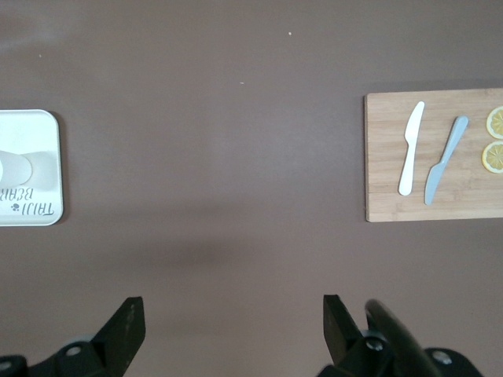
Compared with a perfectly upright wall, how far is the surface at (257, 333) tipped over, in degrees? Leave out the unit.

90

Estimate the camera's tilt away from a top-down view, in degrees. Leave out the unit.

4

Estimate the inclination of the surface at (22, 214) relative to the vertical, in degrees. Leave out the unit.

89

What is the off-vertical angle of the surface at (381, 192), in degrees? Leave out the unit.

89

